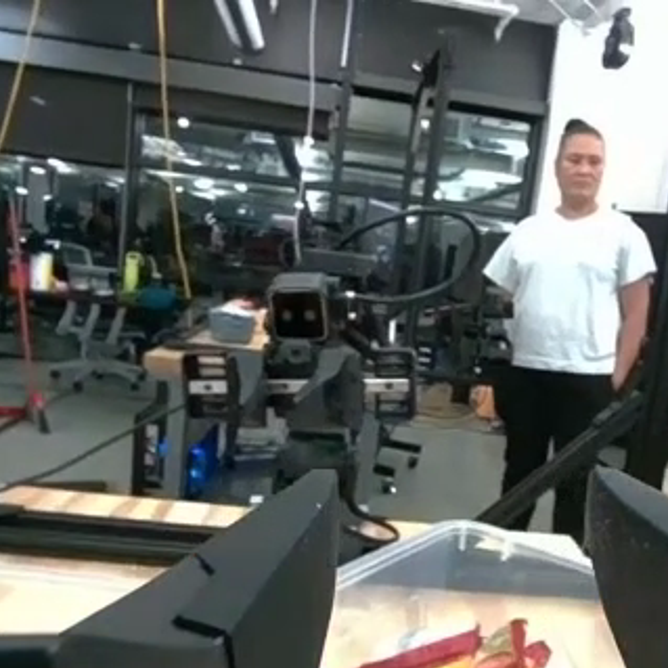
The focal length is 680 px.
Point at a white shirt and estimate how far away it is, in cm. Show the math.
Position in the image: (564, 264)
Endpoints: (569, 220), (569, 371)
Apparent size = 371 - 220 = 151 px
Real size ≈ 49.2 cm
Distance = focal length * real size / apparent size = 680 * 49.2 / 151 = 221.6 cm
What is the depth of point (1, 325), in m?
4.68
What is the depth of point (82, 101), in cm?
433.8
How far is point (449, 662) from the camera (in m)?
0.38
